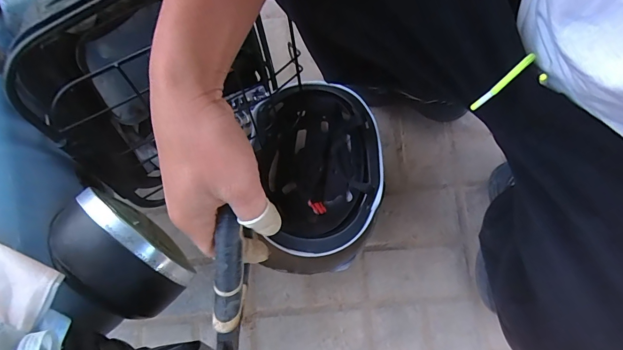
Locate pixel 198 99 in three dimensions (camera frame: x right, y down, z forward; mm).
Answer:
(-68, -46, 212)

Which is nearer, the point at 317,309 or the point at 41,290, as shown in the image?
the point at 41,290

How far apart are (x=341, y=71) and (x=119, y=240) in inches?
11.58

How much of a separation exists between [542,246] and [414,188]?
336 millimetres

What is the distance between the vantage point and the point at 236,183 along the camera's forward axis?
0.215 m

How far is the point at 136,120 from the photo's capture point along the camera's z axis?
1.725 ft

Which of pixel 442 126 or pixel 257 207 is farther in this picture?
pixel 442 126

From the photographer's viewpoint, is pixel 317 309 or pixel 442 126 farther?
pixel 442 126

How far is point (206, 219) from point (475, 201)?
569 millimetres

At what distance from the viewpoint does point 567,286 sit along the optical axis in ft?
0.977

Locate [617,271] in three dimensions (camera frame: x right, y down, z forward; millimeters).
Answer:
(242, 77, 278)

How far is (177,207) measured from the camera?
22.2 cm

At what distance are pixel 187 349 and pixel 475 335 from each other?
0.521m

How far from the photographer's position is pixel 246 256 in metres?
0.271

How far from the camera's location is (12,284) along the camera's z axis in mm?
261

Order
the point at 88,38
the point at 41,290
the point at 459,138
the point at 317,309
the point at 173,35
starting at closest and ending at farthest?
the point at 173,35
the point at 41,290
the point at 88,38
the point at 317,309
the point at 459,138

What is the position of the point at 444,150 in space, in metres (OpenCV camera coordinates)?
(0.259, -0.048, 0.685)

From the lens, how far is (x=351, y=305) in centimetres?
62.1

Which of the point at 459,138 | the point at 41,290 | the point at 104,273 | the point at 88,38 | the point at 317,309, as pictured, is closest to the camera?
the point at 41,290

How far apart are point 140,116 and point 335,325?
0.468 metres

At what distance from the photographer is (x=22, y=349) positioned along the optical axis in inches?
9.24

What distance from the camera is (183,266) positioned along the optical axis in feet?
1.177

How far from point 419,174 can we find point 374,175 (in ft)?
0.574
